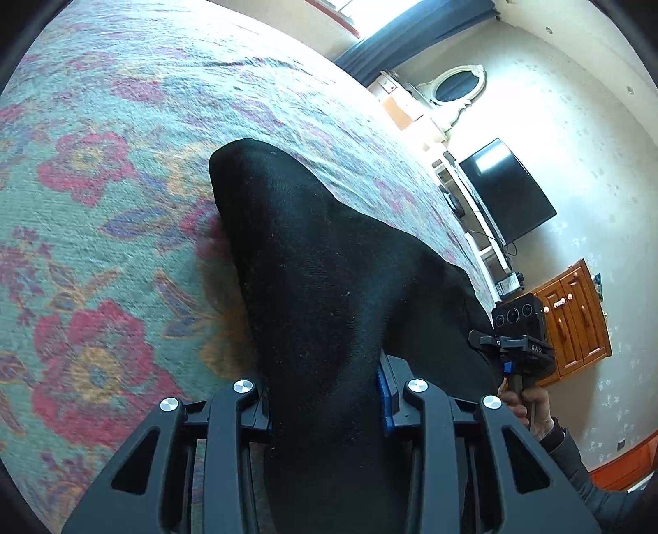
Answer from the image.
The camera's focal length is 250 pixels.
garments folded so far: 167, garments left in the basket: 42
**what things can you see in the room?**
black cloth, floral bedspread, tv, oval mirror, wooden cabinet, speaker, blue curtain, another gripper and a hand

**I'd like the distance from the camera to point <462, 156>. (Unit: cm) A rough figure will do.**
196cm

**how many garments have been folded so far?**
167 garments

**Is the television at pixel <508, 191> at less than 220cm from the camera? Write 1 for yes and 0 for no.**
1

**Depth estimate for point <495, 453>, please. (Unit: cm) A rough figure will do.**
4cm

**Please give distance of the television at pixel <508, 191> from point <193, 161>. (Unit: cm) A rough figure will do.**
203cm

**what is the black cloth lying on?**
a floral bedspread

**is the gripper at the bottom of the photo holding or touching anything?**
yes, it has hold of the black cloth.

